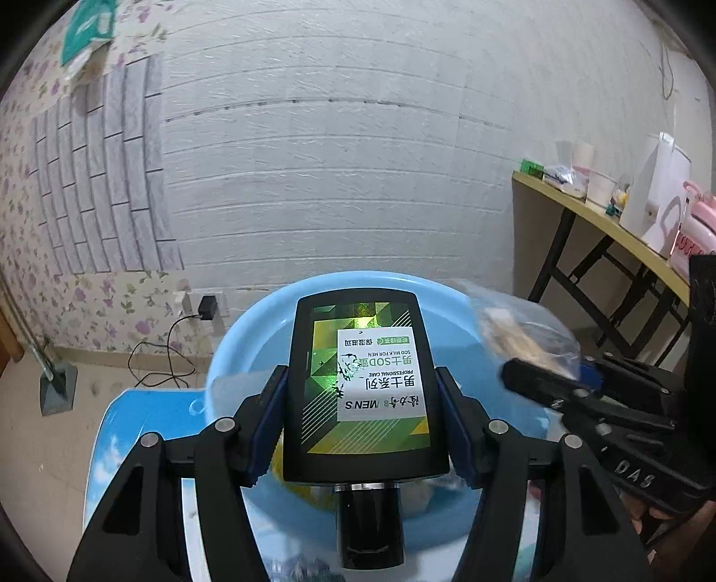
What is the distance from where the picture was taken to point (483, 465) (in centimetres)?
6.2

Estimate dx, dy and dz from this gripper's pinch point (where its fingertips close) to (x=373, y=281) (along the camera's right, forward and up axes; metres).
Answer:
(0.015, 0.155, 0.054)

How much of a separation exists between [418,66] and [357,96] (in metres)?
0.157

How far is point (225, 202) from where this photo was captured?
0.559m

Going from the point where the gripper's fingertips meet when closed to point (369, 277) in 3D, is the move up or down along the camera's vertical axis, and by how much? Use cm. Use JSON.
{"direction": "up", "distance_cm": 5.8}

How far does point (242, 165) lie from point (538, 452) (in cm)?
65.1

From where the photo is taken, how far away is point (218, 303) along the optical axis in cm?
72.3

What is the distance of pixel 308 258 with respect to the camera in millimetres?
686

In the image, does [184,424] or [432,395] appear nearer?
[432,395]

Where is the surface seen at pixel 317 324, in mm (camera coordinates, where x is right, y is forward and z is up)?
(-18, 118, -11)

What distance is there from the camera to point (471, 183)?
2.025ft

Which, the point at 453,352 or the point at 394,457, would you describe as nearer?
the point at 394,457

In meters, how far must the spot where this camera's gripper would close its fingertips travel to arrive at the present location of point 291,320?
0.139

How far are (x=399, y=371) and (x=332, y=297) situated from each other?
0.047 metres

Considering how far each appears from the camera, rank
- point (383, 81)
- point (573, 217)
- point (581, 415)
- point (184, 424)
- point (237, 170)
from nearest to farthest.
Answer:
point (581, 415), point (184, 424), point (383, 81), point (237, 170), point (573, 217)

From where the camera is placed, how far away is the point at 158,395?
9.36 inches

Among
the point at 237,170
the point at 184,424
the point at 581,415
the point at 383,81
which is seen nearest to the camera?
the point at 581,415

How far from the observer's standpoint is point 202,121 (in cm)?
42.9

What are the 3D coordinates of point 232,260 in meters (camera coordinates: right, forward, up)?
(-0.328, 0.653, 0.102)

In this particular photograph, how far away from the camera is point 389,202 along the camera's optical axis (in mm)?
626

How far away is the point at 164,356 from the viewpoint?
2.612 ft

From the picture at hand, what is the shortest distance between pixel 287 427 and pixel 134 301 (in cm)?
90.7

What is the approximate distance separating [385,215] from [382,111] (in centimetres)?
25.2

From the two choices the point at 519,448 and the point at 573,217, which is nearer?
the point at 519,448

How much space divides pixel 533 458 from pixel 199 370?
1036 millimetres

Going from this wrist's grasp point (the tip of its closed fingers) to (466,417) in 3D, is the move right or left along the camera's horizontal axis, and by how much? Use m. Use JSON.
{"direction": "right", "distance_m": 0.036}

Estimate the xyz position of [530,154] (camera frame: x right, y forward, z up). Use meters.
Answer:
(0.469, 0.571, 0.401)
